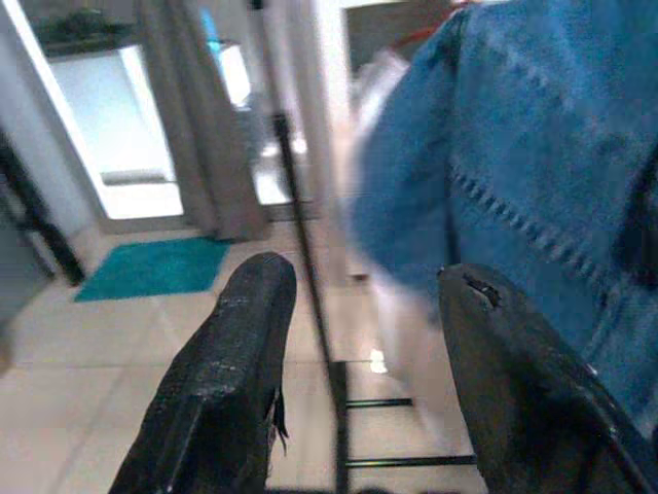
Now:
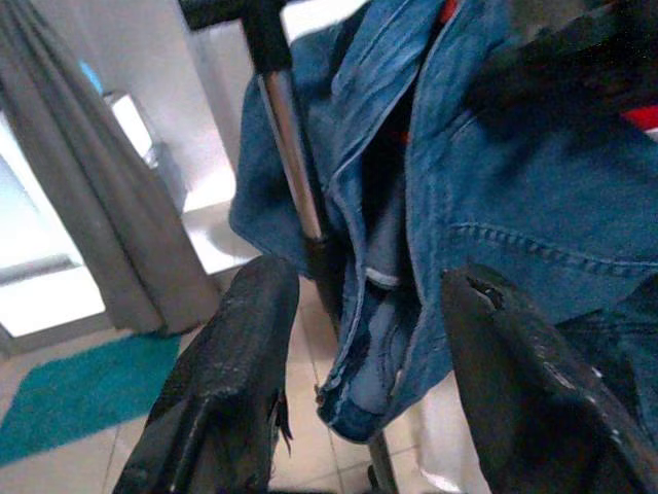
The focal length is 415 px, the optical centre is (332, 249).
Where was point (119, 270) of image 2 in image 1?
[196, 180]
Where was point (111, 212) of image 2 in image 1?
[200, 133]
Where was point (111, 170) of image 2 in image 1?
[206, 100]
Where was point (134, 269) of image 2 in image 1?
[207, 182]
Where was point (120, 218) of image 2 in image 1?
[205, 139]
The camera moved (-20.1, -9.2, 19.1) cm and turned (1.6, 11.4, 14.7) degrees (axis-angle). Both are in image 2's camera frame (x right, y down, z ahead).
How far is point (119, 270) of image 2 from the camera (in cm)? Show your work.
Same point in image 1: (196, 180)
Lens distortion: small
Corrected for the turn = (196, 180) rotated by (-1.6, -11.4, -14.7) degrees = (85, 237)
Parallax in x = 85 - 119 = -34 px
Pixels from centre = 85 - 332 = -247 px
Depth = (focal length * move right - pixels from centre * move ahead) / parallax = (415 * (-20.1) - (-247) * 19.1) / (-34) = (-8341.5 - (-4717.7)) / (-34) = -3623.8 / (-34) = 106.6 cm
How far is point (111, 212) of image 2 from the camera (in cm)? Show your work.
Same point in image 1: (200, 133)
Lens distortion: small
Corrected for the turn = (200, 133) rotated by (-1.6, -11.4, -14.7) degrees = (77, 186)
Parallax in x = 77 - 111 = -34 px
Pixels from centre = 77 - 332 = -255 px
Depth = (focal length * move right - pixels from centre * move ahead) / parallax = (415 * (-20.1) - (-255) * 19.1) / (-34) = (-8341.5 - (-4870.5)) / (-34) = -3471 / (-34) = 102.1 cm
